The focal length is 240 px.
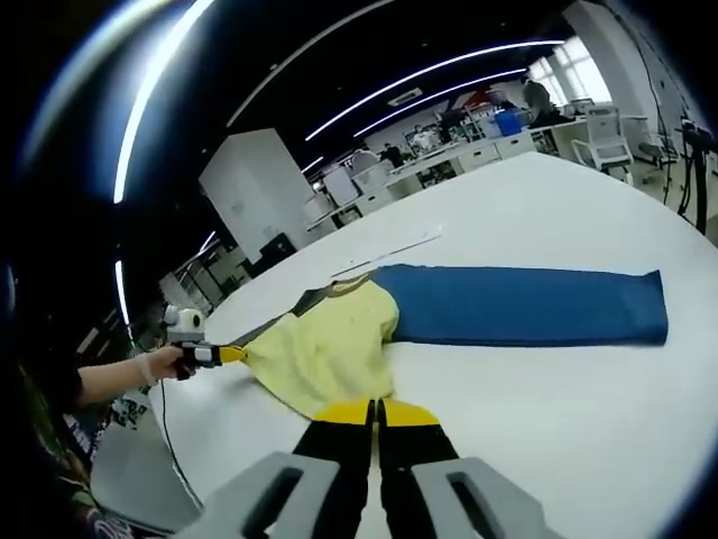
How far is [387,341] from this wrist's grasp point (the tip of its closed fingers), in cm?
14.8

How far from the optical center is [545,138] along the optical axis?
1.56m

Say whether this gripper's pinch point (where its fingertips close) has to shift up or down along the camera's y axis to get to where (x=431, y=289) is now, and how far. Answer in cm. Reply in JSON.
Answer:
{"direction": "up", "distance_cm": 5.4}

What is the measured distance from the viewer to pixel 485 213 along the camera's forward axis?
1.406ft

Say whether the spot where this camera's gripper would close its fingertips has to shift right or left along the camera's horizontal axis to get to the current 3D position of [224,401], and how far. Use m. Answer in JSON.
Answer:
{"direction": "left", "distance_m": 0.291}

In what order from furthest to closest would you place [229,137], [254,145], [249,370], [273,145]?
1. [273,145]
2. [254,145]
3. [229,137]
4. [249,370]

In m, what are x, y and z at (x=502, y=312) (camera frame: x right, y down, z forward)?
(0.128, 0.025, 0.210)

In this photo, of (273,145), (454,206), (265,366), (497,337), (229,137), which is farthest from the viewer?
(273,145)

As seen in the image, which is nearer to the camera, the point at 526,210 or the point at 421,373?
the point at 421,373

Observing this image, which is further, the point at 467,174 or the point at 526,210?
the point at 467,174

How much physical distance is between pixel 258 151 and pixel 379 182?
186.1cm

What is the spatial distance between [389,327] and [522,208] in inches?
13.43

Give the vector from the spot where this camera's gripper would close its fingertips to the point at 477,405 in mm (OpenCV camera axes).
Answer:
(68, 34, 23)

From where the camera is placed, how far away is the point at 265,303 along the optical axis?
766mm

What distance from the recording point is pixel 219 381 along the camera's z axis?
0.44m

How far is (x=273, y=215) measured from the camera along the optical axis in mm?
2656

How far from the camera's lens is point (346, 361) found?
0.24 metres

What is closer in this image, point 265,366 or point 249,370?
point 265,366

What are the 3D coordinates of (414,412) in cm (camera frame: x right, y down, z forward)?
(1.7, 5.2, 8.8)

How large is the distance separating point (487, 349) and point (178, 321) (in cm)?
49.3

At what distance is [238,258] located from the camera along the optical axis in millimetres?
3352

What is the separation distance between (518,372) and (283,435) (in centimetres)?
24.8

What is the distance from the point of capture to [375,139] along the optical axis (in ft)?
17.71

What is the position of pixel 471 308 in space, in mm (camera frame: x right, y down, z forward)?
(107, 22, 241)

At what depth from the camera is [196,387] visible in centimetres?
47.9

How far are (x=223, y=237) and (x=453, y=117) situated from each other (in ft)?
18.03

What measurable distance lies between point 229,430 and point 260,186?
9.742ft
